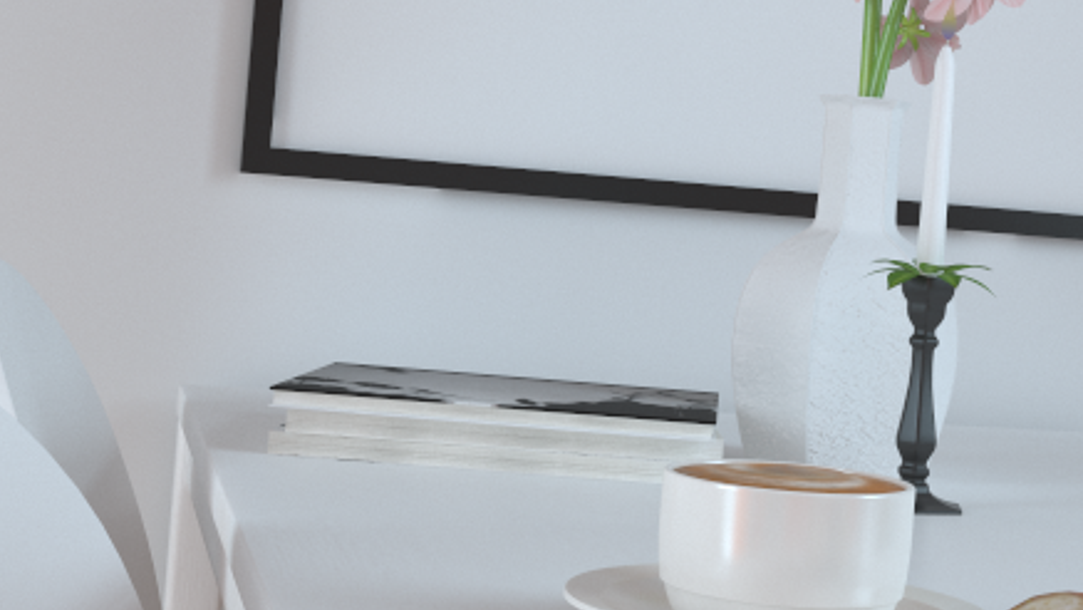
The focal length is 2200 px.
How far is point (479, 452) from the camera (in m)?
1.361
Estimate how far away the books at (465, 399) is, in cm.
136.1
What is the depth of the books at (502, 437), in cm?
136.7
